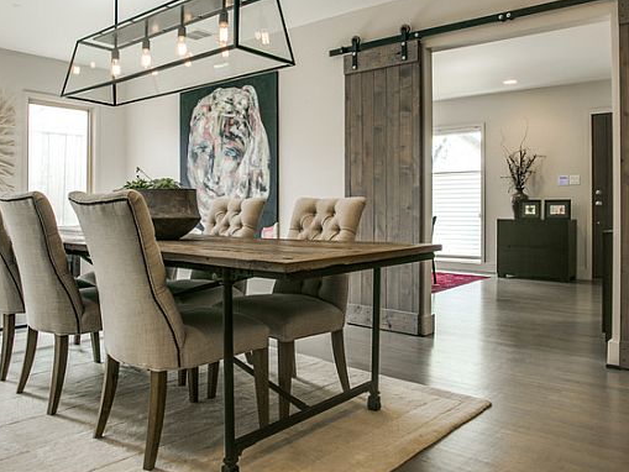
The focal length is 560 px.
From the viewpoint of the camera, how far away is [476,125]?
27.5 ft

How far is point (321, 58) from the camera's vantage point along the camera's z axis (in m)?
4.91

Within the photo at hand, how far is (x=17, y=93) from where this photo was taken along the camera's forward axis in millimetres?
5847

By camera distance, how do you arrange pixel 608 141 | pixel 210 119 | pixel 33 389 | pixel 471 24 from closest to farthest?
pixel 33 389 < pixel 471 24 < pixel 210 119 < pixel 608 141

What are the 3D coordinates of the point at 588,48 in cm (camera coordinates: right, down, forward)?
(280, -193, 590)

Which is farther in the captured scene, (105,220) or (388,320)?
(388,320)

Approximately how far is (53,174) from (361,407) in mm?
5065

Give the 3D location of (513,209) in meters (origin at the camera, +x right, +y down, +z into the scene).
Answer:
(2.72, -0.38, 7.99)

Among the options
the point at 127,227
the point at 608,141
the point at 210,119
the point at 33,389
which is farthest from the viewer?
the point at 608,141

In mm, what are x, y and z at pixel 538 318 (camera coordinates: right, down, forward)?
(1918, 697, 5087)

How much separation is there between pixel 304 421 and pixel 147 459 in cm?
75

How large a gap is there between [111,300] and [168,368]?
343mm

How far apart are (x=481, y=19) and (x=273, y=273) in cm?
296

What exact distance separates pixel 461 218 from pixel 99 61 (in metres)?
6.30

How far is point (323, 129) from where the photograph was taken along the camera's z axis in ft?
16.1

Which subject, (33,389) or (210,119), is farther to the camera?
(210,119)

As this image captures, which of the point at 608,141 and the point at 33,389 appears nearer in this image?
the point at 33,389

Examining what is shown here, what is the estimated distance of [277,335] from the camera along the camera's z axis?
2.52 meters

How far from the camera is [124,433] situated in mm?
2369

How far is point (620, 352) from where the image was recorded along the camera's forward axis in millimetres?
3515

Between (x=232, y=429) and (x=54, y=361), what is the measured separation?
109 centimetres

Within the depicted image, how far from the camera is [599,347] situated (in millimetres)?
3996

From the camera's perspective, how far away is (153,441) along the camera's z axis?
2.05 metres
